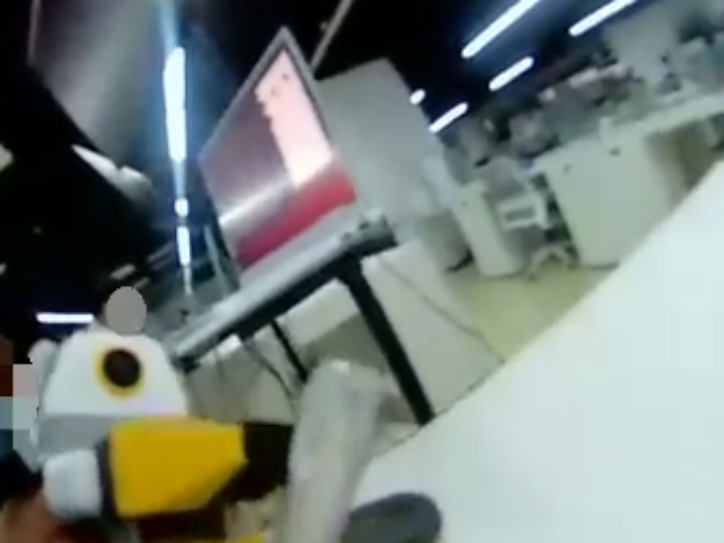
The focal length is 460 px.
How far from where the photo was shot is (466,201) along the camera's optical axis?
3648mm

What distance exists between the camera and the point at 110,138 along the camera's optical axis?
749mm

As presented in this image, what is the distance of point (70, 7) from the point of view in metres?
0.54

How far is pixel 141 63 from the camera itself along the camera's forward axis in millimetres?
591

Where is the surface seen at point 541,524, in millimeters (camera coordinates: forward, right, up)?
(210, 108, -134)

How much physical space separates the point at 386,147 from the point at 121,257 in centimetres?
301.6

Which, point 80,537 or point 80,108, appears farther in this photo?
point 80,108

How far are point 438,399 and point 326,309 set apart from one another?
0.65 metres

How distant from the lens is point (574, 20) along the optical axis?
374.8 cm

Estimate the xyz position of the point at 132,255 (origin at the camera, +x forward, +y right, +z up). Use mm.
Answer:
(4370, -2410, 237)

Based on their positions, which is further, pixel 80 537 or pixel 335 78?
pixel 335 78

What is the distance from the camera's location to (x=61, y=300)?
4068 mm

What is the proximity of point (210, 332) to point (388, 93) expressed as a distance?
4748mm

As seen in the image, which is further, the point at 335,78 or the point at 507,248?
the point at 335,78

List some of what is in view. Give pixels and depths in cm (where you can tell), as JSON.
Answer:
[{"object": "dark stand", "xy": [386, 322], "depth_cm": 69.7}, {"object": "broad white tabletop", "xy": [714, 462]}]

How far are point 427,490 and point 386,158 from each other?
4.44m

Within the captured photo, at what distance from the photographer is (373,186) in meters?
4.46

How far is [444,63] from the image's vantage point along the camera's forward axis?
4.78 meters
